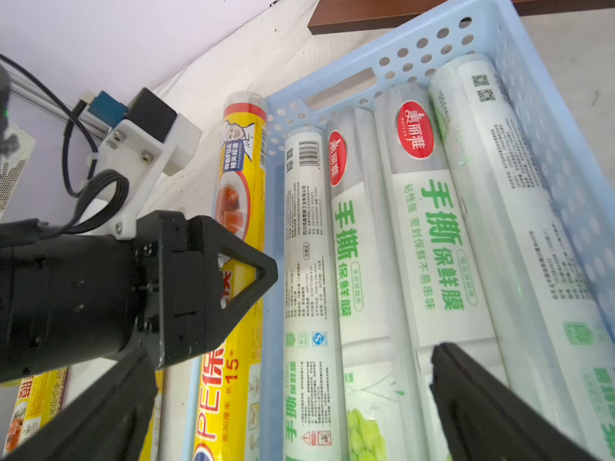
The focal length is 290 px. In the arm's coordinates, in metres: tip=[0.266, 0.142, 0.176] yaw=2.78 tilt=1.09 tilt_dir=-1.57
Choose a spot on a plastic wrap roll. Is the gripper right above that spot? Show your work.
Plastic wrap roll: at (569, 376)
Going straight down, the gripper lands at: (399, 367)
Error right in the picture ≈ 0.079 m
Error up in the picture ≈ -0.003 m
Picture right, in the arm's axes = (cos(yaw), sin(yaw)) = (cos(2.78), sin(2.78)) = (-0.935, 0.354)
Picture up, in the arm's axes = (-sin(yaw), cos(yaw)) = (-0.354, -0.935)
Move = error right × picture right + error up × picture up = 0.079 × (-0.935, 0.354) + (-0.003) × (-0.354, -0.935) = (-0.073, 0.031) m
New position = tip + move = (0.266, 0.142) + (-0.073, 0.031) = (0.193, 0.173) m
Length of the move = √((-0.073)² + 0.031²) = 0.079 m
Lined up (within 0.02 m)? 0.079 ≥ 0.02, so no
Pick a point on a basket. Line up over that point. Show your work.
Basket: at (476, 23)
Going straight down, the gripper lands at: (399, 367)
Error right in the picture ≈ 0.098 m
Error up in the picture ≈ 0.206 m
Picture right, in the arm's axes = (cos(yaw), sin(yaw)) = (cos(2.78), sin(2.78)) = (-0.935, 0.354)
Picture up, in the arm's axes = (-sin(yaw), cos(yaw)) = (-0.354, -0.935)
Move = error right × picture right + error up × picture up = 0.098 × (-0.935, 0.354) + 0.206 × (-0.354, -0.935) = (-0.165, -0.158) m
New position = tip + move = (0.266, 0.142) + (-0.165, -0.158) = (0.101, -0.016) m
Length of the move = √((-0.165)² + (-0.158)²) = 0.228 m
Lined up before moving (within 0.02 m)? 0.228 ≥ 0.02, so no
